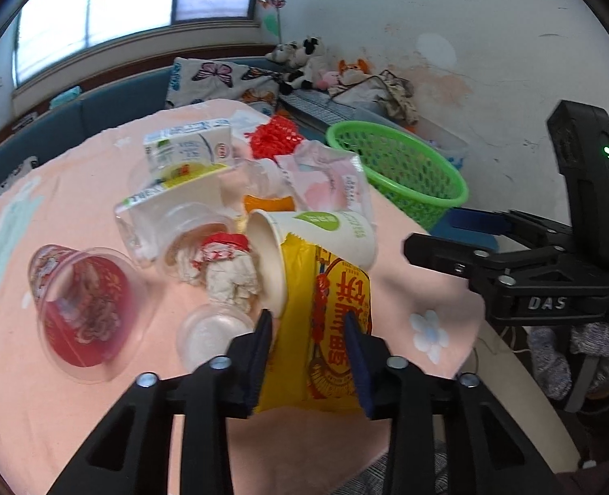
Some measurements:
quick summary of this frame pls A black gripper is at a yellow packet with red printing, among used cups, cartons and crumpled litter, with another black robotic device at the right and stuffed toys in the background.
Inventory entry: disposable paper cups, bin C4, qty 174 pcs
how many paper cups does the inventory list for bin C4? It lists 174 pcs.
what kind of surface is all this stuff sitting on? It's sitting on a surface covered with a light pink cloth.
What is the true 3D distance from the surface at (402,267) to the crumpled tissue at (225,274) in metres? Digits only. 0.168
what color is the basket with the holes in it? The basket is green.
